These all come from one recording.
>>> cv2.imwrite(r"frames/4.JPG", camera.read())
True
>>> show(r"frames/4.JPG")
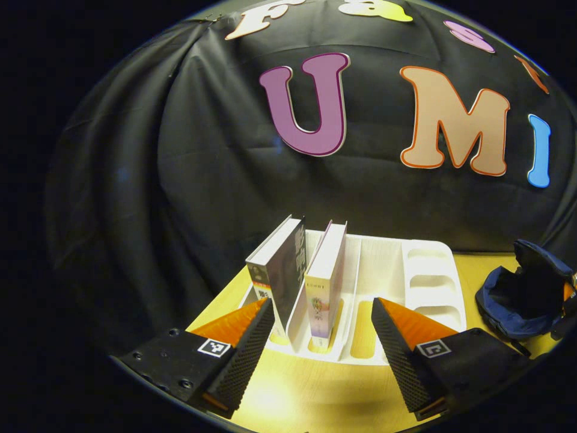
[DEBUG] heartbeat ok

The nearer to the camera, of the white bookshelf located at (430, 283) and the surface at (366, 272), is the white bookshelf located at (430, 283).
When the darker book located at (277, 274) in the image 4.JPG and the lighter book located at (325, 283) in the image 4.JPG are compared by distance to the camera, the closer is the lighter book.
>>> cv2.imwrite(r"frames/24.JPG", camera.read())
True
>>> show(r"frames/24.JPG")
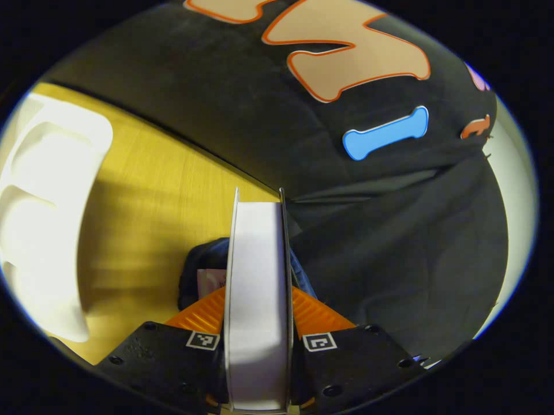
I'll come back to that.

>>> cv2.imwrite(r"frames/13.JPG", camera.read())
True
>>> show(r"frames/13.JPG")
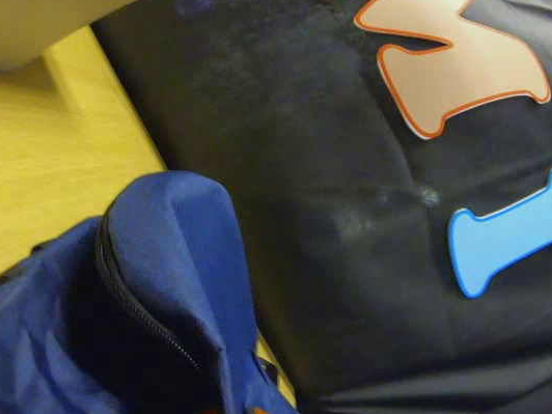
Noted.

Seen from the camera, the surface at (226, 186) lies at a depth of 48.5 centimeters.
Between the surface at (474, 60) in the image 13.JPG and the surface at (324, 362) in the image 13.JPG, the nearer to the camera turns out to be the surface at (474, 60) in the image 13.JPG.
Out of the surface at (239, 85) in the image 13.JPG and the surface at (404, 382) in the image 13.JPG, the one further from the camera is the surface at (404, 382) in the image 13.JPG.
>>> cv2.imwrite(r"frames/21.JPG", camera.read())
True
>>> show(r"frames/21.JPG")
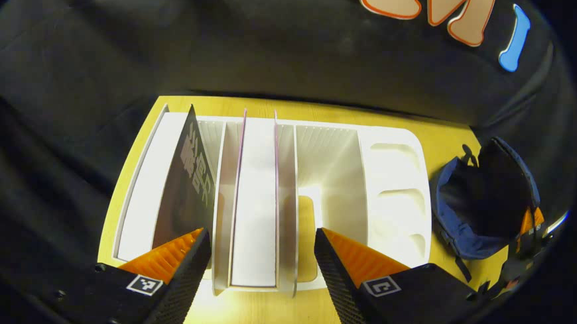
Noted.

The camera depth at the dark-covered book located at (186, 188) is 17.0 centimeters.
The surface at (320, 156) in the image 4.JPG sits 46.0 centimeters from the camera.
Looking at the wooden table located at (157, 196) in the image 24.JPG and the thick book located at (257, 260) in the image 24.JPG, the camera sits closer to the thick book.
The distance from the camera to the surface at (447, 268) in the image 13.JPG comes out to 47.4 centimeters.
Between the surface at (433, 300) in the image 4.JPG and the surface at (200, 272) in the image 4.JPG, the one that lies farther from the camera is the surface at (200, 272) in the image 4.JPG.
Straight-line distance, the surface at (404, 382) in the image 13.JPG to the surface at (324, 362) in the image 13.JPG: 17.8 centimeters.
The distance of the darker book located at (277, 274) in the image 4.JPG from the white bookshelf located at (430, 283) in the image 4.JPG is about 24.9 centimeters.
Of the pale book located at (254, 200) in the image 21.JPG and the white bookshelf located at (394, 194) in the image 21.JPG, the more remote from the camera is the white bookshelf.
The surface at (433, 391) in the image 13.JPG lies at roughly 52.6 centimeters from the camera.
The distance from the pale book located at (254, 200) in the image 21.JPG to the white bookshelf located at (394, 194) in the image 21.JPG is 19.4 centimeters.
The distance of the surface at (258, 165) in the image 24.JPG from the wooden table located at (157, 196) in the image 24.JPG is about 27.8 centimeters.
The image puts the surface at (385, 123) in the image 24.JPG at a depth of 32.7 centimeters.
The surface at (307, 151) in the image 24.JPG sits 42.9 centimeters from the camera.
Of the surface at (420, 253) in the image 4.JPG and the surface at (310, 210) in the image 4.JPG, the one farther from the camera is the surface at (310, 210) in the image 4.JPG.
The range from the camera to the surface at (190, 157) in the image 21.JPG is 17.9 centimeters.
